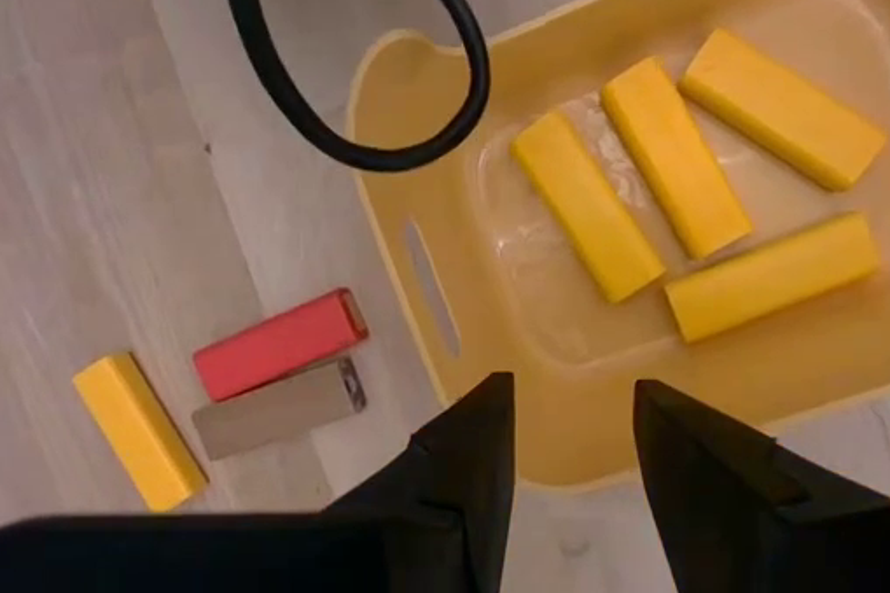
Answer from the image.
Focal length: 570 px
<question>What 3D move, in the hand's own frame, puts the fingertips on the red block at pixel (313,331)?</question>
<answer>left by 9.9 cm / down by 4.2 cm / forward by 12.5 cm</answer>
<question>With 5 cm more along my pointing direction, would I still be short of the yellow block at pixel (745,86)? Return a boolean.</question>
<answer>true</answer>
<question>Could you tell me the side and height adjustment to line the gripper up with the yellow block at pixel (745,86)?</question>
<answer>right by 7.1 cm / up by 5.6 cm</answer>
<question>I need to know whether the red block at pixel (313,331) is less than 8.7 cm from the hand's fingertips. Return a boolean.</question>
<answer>false</answer>
